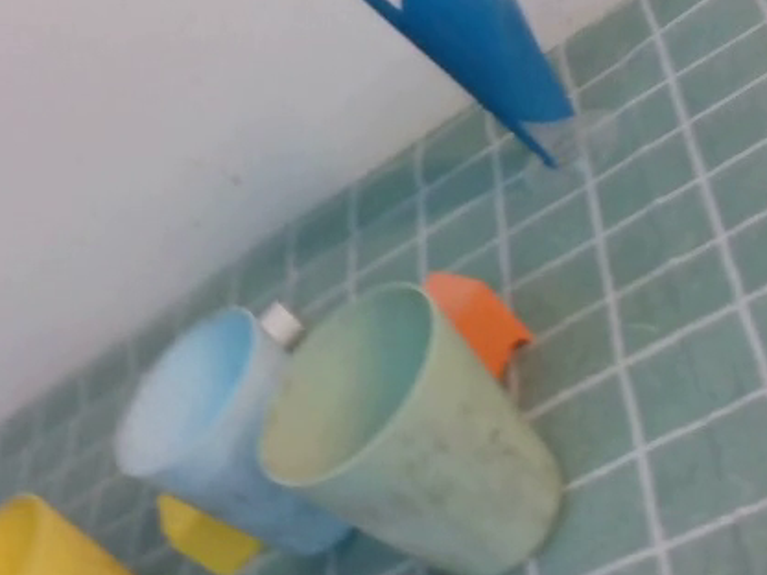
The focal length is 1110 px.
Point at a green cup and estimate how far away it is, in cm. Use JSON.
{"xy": [391, 428], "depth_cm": 33.7}
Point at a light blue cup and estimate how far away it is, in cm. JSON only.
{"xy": [214, 446], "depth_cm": 42.1}
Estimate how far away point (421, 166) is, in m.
0.633
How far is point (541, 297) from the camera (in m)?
0.483
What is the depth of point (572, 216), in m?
0.507
